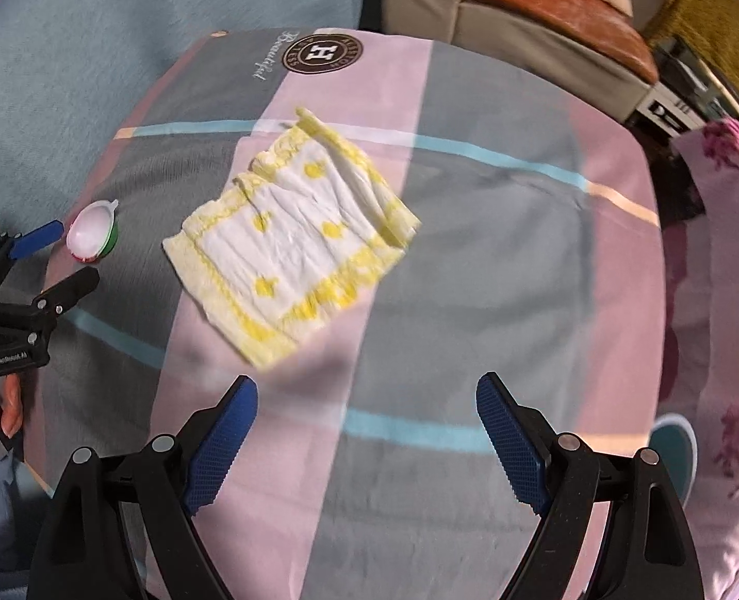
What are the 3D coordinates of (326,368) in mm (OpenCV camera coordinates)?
(-26, 41, 186)

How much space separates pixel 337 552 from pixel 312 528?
0.081 ft

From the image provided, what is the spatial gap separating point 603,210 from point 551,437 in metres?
0.230

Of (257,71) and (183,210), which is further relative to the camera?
(257,71)

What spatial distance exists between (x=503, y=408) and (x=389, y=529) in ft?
0.445

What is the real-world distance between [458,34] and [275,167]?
90.8cm

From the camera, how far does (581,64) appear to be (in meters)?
0.571

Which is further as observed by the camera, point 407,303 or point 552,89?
point 552,89

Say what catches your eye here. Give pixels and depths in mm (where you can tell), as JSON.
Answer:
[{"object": "yellow-edged cloth", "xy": [289, 240], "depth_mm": 203}, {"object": "pink floral quilt", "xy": [734, 282]}, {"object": "round dark emblem", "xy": [321, 53], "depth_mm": 252}, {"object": "worktop", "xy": [501, 282], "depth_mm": 195}]

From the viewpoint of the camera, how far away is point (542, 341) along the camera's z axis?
0.185 m

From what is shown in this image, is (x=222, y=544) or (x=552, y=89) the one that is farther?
(x=552, y=89)

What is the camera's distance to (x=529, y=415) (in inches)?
3.27

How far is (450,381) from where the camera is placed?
18.3 cm

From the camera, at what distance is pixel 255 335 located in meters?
0.187

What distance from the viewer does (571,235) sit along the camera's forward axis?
20.2 cm

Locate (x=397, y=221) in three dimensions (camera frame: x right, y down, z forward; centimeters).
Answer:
(1.8, -4.9, 19.4)

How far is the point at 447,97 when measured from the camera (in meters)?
0.232

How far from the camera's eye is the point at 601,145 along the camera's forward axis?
225 mm
